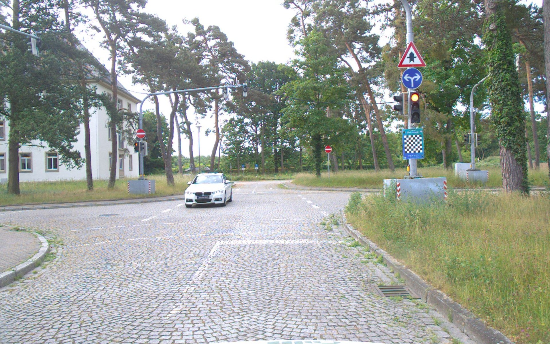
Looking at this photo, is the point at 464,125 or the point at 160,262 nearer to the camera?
the point at 160,262

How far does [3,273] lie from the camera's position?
24.5 feet

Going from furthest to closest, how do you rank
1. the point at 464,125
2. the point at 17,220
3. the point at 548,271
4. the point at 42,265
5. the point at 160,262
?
the point at 464,125
the point at 17,220
the point at 42,265
the point at 160,262
the point at 548,271

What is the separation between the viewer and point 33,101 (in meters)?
28.1

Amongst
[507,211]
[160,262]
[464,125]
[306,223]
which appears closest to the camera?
[160,262]

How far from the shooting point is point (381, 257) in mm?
8204

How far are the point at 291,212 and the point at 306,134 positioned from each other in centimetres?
2656

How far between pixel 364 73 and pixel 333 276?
37845 millimetres

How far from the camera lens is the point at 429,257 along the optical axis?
23.4 feet

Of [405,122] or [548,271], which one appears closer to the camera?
[548,271]

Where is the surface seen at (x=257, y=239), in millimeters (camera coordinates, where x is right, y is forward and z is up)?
(-488, 10505, -1528)

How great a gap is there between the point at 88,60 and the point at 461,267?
27494mm

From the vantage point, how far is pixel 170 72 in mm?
33449

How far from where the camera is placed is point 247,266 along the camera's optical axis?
755 cm

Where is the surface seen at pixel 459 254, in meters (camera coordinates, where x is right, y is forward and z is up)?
(2.53, 6.49, -1.14)

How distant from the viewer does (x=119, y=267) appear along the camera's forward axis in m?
7.95

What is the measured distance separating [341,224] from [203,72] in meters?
24.2

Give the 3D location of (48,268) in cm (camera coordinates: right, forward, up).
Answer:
(-425, 851, -174)

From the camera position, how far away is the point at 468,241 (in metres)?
7.50

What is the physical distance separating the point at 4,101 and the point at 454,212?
97.4ft

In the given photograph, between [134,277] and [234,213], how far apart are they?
10116mm

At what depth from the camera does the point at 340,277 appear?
22.1 feet

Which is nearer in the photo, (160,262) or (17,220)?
(160,262)
